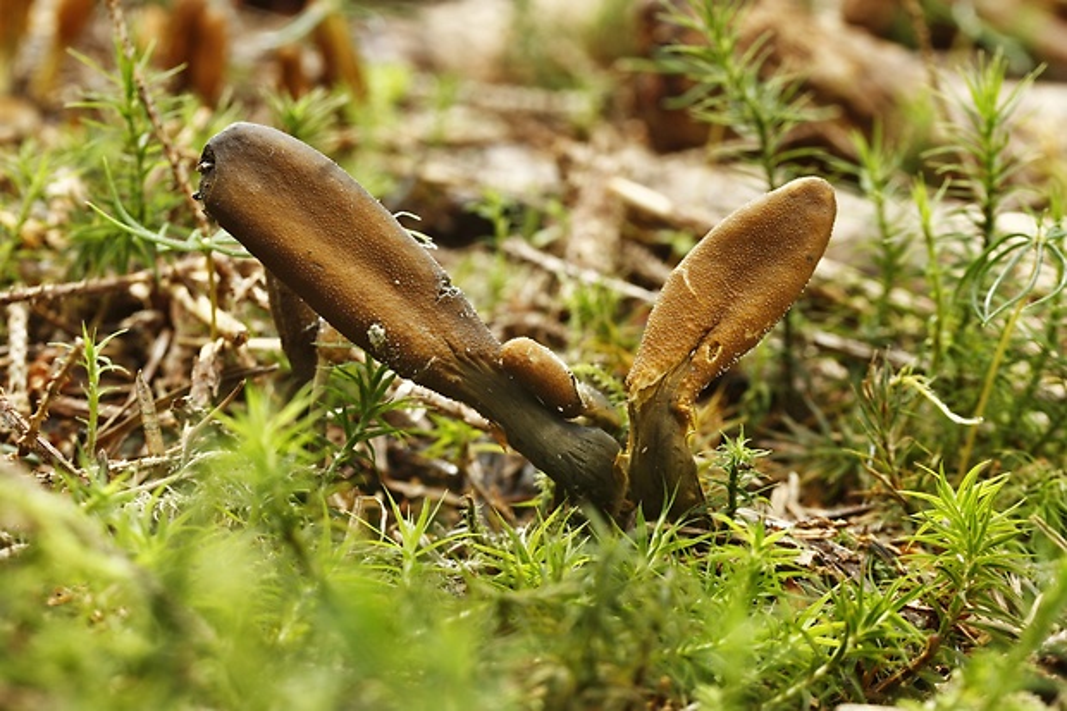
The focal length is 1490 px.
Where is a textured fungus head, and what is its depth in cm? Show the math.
Pixel: (394, 296)
Edges: (209, 142), (618, 493)
Span in the image = sqrt((618 - 209)^2 + (493 - 142)^2) = 539 px
Actual span ≈ 6.0 cm
Distance = focal length * actual span / span in the image = 1490 * 6.0 / 539 = 16.6 cm
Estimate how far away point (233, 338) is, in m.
0.195
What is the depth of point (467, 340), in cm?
17.1
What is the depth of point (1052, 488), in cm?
19.0
